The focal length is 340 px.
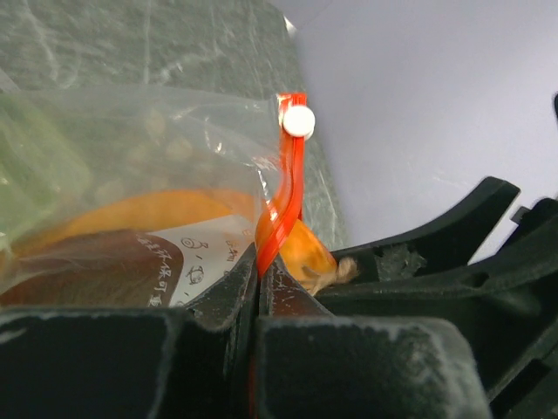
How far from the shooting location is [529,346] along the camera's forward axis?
11.0 cm

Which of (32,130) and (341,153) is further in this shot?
(341,153)

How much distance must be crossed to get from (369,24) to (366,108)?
17.6 cm

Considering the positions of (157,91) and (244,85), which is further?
(244,85)

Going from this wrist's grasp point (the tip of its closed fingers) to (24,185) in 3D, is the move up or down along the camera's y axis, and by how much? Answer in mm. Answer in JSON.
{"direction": "up", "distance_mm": 41}

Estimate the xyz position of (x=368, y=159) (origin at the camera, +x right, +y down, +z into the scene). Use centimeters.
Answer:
(19.0, -11.0, 72.0)

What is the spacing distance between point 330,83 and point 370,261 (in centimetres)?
68.0

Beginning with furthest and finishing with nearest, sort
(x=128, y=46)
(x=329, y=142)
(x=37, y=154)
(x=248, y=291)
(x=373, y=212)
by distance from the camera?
1. (x=329, y=142)
2. (x=373, y=212)
3. (x=128, y=46)
4. (x=37, y=154)
5. (x=248, y=291)

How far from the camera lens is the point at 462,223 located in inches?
6.61

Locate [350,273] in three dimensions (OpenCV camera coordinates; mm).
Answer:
(37, 31, 173)

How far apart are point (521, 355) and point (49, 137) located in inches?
15.08

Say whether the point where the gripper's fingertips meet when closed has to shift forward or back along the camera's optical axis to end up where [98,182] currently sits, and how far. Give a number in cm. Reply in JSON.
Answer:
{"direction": "forward", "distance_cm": 18.5}

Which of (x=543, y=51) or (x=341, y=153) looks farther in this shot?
(x=341, y=153)

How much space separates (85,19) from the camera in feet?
1.282

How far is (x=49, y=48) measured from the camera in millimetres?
348

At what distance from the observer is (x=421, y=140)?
652 millimetres

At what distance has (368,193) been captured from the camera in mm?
723

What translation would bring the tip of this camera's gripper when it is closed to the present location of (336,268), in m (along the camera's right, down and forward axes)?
(0.028, 0.010, 0.023)

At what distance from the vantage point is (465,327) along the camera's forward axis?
124 mm

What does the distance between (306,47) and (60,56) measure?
586mm

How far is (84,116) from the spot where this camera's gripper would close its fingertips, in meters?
0.309

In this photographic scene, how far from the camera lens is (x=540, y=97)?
53.7 centimetres

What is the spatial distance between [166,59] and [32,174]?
0.833 ft

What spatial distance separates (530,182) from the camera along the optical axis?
549mm

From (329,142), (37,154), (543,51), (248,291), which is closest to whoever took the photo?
(248,291)

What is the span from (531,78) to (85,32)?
2.122 ft

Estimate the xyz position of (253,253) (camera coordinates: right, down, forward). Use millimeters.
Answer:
(-10, 17, 138)
